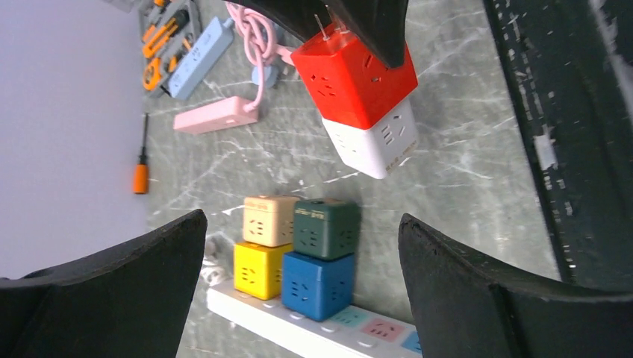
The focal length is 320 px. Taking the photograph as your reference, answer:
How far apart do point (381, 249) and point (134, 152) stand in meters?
0.620

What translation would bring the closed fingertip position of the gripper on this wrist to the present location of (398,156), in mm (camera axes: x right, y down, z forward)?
(74, -37, 113)

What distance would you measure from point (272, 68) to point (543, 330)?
0.435m

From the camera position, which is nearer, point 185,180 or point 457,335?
point 457,335

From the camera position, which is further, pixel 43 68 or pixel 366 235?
pixel 43 68

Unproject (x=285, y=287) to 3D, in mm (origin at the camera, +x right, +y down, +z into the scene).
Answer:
(-33, 118, 357)

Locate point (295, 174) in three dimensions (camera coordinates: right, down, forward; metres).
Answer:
(-0.027, -0.009, 0.443)

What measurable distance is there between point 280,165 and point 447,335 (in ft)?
1.264

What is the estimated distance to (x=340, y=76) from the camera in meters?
0.203

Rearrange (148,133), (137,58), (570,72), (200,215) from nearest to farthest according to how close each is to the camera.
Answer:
(200,215)
(570,72)
(148,133)
(137,58)

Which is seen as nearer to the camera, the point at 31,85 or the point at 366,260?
the point at 366,260

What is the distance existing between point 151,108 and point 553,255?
0.759 m

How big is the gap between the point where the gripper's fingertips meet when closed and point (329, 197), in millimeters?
256

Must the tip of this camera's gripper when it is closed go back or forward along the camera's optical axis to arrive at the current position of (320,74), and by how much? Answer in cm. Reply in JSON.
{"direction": "forward", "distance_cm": 6.9}

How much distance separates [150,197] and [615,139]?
748 mm

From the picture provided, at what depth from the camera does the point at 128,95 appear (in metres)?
0.743

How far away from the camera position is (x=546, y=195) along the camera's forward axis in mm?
268

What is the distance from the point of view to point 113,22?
0.753m

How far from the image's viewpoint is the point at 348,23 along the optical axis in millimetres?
184

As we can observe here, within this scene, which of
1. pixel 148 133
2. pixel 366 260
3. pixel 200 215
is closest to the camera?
pixel 200 215

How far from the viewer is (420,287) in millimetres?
116

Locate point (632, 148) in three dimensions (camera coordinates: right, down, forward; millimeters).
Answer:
(235, -24, 236)

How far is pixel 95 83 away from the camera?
2.262ft

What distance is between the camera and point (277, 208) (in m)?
0.387

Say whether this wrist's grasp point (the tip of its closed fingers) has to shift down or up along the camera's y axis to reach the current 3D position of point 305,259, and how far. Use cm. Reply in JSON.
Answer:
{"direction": "down", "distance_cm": 6.6}

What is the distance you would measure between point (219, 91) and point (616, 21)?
0.514 m

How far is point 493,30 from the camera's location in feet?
0.985
